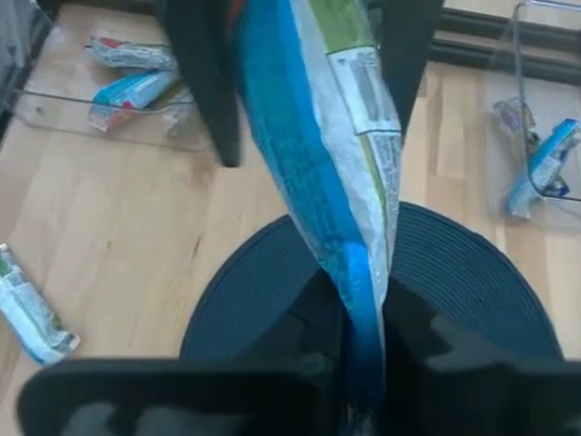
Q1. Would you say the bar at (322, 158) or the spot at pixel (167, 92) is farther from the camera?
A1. spot at pixel (167, 92)

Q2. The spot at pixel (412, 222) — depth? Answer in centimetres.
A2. 42.5

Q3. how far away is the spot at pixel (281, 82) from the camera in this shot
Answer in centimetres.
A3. 9.2

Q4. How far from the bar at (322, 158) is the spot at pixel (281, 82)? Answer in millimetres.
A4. 21

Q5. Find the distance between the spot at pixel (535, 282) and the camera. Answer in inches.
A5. 16.1

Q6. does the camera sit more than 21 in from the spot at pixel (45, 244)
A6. no

